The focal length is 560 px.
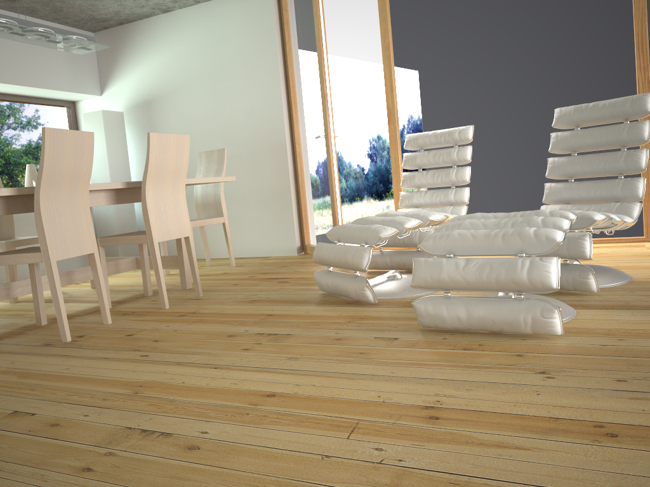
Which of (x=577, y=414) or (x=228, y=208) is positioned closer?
(x=577, y=414)

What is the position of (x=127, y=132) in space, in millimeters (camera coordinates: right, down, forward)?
(-2069, -986, 5907)

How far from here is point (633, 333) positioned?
2020mm

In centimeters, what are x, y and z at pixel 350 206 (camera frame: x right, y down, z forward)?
(118, -95, 2641)

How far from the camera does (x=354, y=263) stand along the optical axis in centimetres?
285

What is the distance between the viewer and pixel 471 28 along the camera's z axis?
4.47 metres

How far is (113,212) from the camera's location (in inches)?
218

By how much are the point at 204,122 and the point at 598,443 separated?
4.82 metres

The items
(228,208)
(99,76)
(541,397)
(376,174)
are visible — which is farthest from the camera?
(376,174)

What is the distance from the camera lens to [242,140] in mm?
5316

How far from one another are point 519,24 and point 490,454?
12.7 ft

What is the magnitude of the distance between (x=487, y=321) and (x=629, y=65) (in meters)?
2.91

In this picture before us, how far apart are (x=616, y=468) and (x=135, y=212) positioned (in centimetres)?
552

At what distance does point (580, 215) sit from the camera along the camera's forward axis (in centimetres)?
268

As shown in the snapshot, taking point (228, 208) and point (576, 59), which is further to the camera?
point (228, 208)

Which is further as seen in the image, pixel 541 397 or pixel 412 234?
pixel 412 234

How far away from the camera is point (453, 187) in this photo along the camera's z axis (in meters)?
4.16

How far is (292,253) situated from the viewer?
522 cm

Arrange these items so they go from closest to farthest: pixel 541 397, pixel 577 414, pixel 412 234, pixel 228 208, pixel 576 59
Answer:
pixel 577 414 → pixel 541 397 → pixel 412 234 → pixel 576 59 → pixel 228 208

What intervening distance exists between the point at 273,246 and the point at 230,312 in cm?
230

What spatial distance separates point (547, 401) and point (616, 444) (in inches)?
10.4

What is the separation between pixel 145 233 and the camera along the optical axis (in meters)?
3.45

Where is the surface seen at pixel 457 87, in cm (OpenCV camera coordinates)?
(107, -113, 457)
